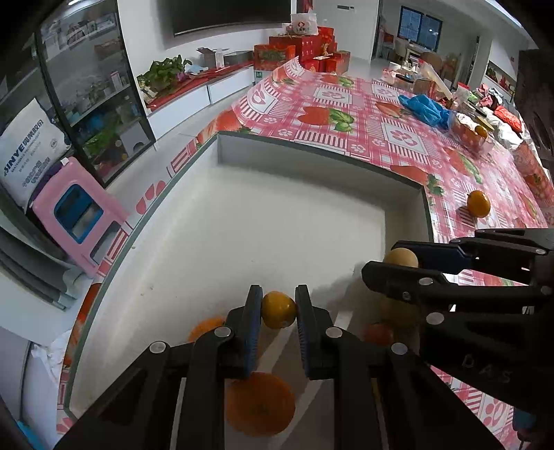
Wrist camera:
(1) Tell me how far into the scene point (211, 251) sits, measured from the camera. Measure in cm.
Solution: 16.0
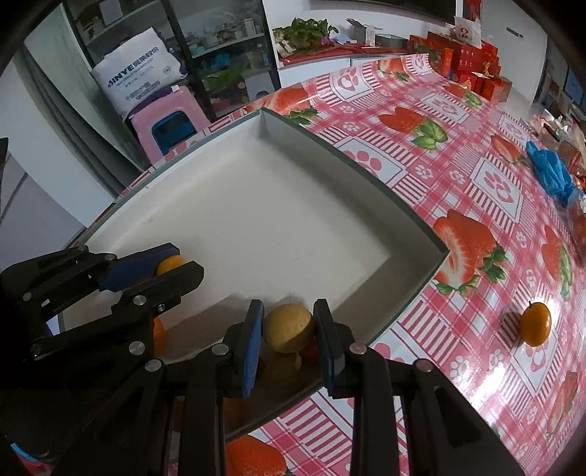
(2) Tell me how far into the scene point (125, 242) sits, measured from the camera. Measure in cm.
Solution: 18.8
